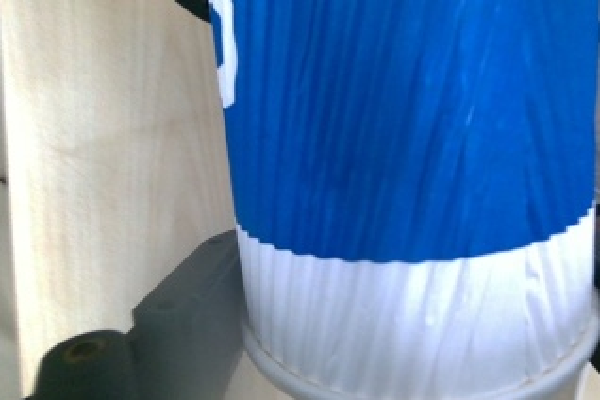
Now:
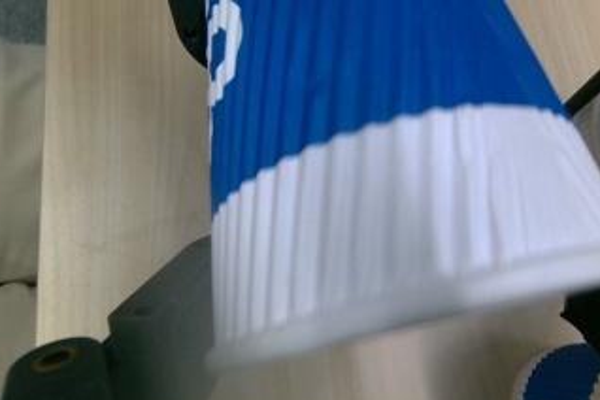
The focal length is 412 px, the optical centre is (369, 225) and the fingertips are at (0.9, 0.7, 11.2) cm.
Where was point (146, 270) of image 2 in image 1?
[123, 179]
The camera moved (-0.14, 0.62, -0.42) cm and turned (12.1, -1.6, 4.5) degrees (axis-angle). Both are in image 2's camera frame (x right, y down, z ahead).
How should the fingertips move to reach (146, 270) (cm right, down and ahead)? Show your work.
In image 1: (123, 179)
Lens distortion: small, but there's too little parallax to triangulate reliably
Estimated depth: about 19.3 cm
Right of the camera = (x - centre x) * depth / focal length = (146 - 369) * 19.3 / 412 = -10.4 cm
Down from the camera = (y - centre y) * depth / focal length = (270 - 225) * 19.3 / 412 = 2.1 cm
From the fingertips = (right, down, depth) - fingertips = (-10.4, 2.1, 19.3) - (0.9, 0.7, 11.2) = (-11.3, 1.4, 8.1) cm
Between the fingers? no
